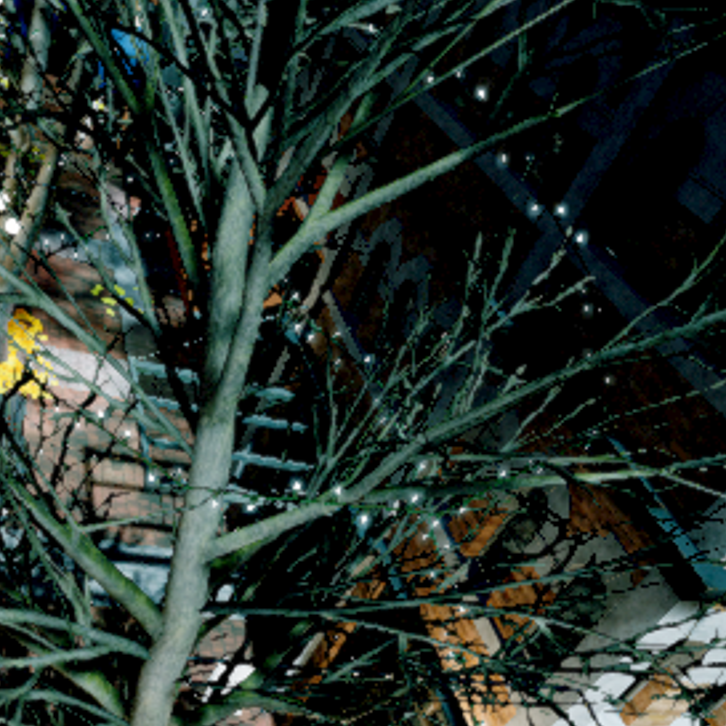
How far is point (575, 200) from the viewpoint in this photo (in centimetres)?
776

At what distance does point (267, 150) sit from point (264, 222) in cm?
75

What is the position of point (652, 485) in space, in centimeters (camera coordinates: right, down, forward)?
(195, 91, 639)

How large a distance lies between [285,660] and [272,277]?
284 cm

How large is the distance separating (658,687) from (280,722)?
5310mm

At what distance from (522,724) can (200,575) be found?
154 inches

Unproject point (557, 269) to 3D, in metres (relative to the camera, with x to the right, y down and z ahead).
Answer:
(1.57, -0.74, 7.96)

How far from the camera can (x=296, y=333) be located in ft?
41.0

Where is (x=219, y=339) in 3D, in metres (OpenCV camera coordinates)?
(-0.63, -0.09, 3.59)

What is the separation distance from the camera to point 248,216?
353cm

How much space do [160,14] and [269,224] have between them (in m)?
1.61

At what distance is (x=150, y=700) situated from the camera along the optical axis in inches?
172

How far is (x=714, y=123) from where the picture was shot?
6894 mm

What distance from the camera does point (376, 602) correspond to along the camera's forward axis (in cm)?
391

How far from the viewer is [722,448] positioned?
615 centimetres

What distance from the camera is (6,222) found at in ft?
40.6

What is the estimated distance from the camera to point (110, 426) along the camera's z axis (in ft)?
47.0
